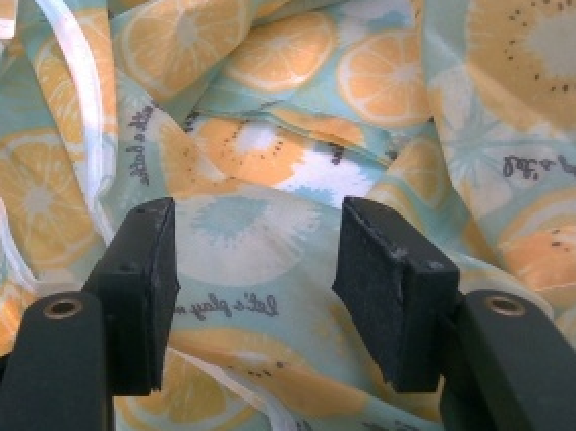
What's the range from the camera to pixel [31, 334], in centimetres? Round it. 6 centimetres
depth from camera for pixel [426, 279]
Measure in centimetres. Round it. 7 centimetres
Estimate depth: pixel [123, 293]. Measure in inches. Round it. 3 inches
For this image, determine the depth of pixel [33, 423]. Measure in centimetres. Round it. 5 centimetres
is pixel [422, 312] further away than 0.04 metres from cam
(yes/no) yes
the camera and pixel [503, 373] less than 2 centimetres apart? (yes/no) no
